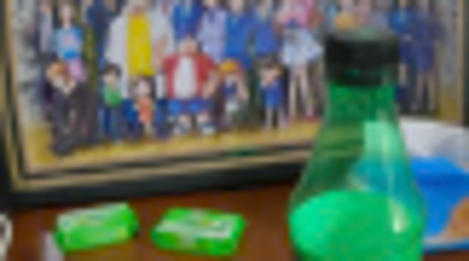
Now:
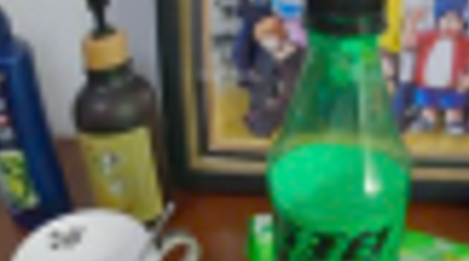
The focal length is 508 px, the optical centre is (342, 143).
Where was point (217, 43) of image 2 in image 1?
[24, 88]
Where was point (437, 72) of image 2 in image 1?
[183, 85]
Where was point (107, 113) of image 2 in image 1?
out of view
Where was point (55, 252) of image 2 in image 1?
out of view
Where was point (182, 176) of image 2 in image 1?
[9, 196]
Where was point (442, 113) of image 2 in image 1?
[195, 117]
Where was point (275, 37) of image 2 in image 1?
[61, 77]
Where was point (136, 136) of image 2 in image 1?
out of view
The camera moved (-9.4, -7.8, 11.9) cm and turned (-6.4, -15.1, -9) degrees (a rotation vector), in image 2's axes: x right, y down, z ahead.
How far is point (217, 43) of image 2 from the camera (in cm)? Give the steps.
In image 1: (24, 88)
Lens distortion: too large to triangulate
Depth ≈ 43.2 cm
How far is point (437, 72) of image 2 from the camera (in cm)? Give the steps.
In image 1: (183, 85)
Lens distortion: too large to triangulate
Depth ≈ 43.3 cm
